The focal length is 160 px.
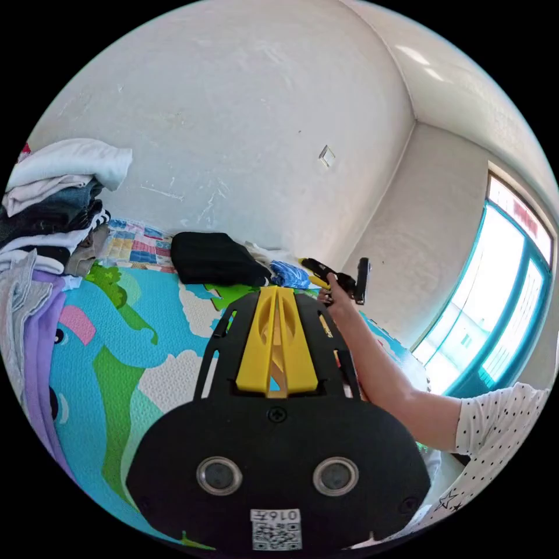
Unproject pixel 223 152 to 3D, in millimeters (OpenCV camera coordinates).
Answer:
(-229, -512, 491)

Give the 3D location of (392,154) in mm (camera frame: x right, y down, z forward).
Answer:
(1076, -1274, 1077)

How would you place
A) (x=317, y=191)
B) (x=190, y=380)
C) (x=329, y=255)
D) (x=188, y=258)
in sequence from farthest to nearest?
(x=329, y=255) → (x=317, y=191) → (x=188, y=258) → (x=190, y=380)

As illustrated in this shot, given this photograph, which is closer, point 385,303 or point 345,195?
point 345,195

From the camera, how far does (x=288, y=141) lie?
0.60 metres

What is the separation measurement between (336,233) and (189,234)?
1121mm

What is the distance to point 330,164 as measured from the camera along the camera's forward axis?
0.82m

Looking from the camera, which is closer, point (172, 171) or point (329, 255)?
point (172, 171)

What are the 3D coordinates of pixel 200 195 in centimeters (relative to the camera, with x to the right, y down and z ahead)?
(-32.4, -35.2, 54.9)

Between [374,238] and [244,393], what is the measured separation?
184.1 cm

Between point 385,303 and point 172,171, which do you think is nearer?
point 172,171

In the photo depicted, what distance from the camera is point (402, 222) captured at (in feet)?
4.37

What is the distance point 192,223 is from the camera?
0.59 m

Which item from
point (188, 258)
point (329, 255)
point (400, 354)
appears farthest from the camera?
point (329, 255)

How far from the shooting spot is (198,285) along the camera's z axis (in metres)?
0.38

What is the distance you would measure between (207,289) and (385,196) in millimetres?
1891

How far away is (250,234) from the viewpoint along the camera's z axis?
808 mm

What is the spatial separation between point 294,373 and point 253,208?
78.7cm

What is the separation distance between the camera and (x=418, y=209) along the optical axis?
120.3 cm

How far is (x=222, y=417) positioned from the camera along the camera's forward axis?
4.3 centimetres

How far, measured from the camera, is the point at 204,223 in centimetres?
62.9

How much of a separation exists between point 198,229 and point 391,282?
1.66 metres

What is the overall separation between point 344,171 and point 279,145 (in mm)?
557
